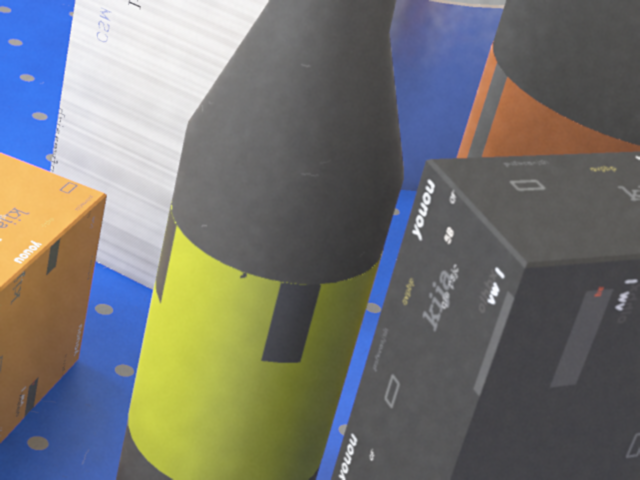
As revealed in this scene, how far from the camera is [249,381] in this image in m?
0.402

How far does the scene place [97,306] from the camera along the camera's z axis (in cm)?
55.6

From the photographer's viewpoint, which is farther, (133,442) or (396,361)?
(133,442)

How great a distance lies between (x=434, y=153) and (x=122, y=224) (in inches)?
6.84

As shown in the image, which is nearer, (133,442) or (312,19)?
(312,19)

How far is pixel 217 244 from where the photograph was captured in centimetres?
38.5

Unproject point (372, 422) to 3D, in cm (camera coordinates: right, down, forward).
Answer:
(1.3, 4.4, 35.4)

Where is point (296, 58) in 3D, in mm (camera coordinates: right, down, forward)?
(-6, -45, 366)

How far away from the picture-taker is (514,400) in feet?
1.048

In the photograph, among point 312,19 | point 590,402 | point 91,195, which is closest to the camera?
point 590,402

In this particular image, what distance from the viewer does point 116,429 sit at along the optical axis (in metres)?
0.499

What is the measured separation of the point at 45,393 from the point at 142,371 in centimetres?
9.0

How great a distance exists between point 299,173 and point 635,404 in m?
0.100

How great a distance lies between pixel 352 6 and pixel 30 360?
182mm

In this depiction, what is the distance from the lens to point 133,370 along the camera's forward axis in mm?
528

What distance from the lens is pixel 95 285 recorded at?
0.567 meters

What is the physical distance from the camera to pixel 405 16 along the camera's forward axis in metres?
0.637

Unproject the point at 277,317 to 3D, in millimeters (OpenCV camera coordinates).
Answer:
(-11, 20, 391)

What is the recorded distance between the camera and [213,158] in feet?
1.242

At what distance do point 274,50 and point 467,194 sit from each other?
0.078 m

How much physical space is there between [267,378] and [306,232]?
47mm

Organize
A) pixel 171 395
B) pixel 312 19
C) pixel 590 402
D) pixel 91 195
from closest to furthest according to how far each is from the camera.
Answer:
pixel 590 402, pixel 312 19, pixel 171 395, pixel 91 195

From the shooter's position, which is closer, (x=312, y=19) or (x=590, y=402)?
(x=590, y=402)
